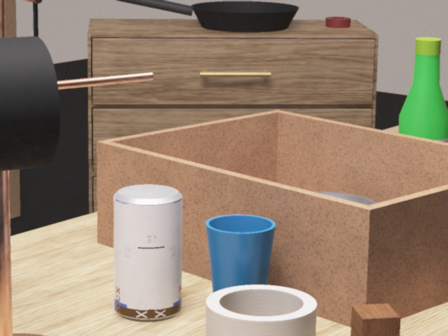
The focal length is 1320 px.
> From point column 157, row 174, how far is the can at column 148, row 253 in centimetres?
roughly 20 cm
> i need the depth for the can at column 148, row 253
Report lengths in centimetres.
roughly 125 cm
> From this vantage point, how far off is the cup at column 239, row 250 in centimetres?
roughly 125 cm
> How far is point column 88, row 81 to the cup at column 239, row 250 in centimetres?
roughly 25 cm
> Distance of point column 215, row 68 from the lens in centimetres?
roughly 281 cm
